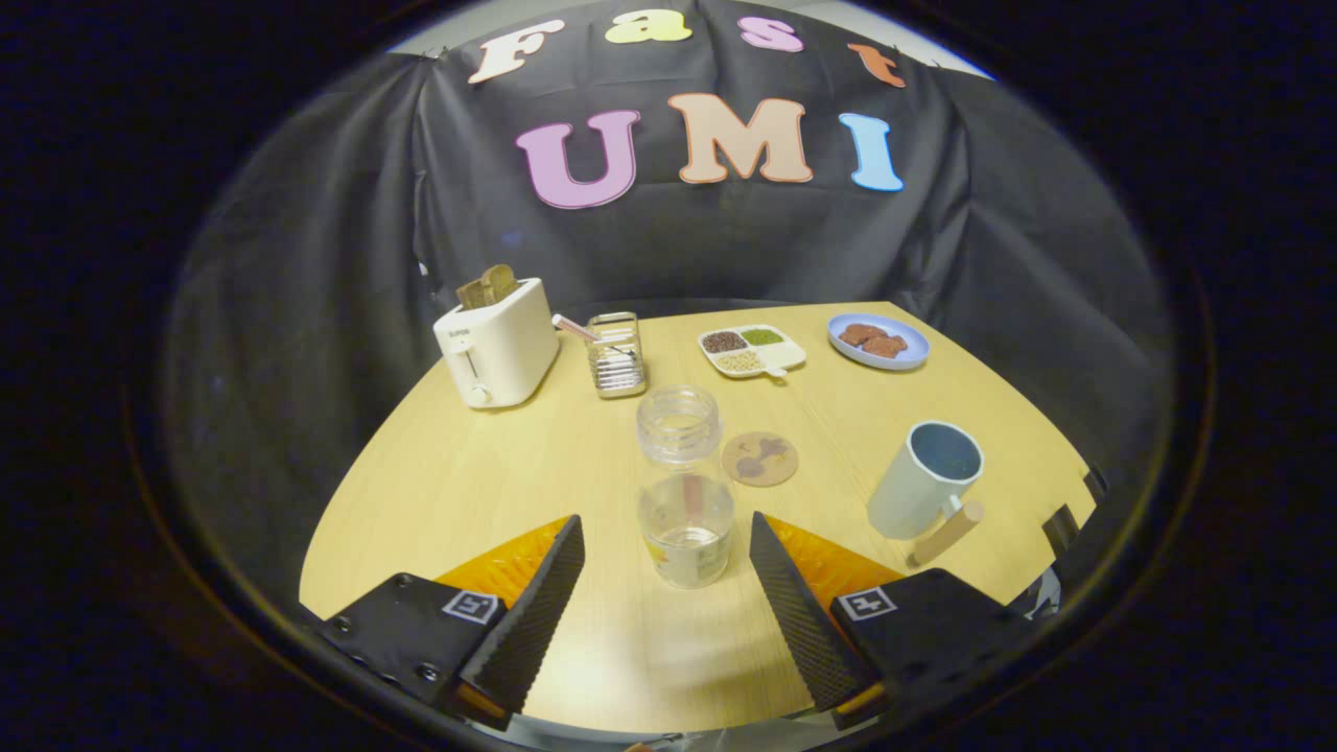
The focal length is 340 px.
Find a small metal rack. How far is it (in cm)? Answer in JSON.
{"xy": [615, 355], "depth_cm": 44.4}
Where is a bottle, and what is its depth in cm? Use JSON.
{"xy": [684, 486], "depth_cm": 15.7}
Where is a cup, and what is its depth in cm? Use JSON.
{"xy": [924, 480], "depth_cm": 19.9}
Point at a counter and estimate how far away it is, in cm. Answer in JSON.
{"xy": [501, 471], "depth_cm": 34.6}
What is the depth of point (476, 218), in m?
0.620
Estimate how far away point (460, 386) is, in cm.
41.8
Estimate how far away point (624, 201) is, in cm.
66.4
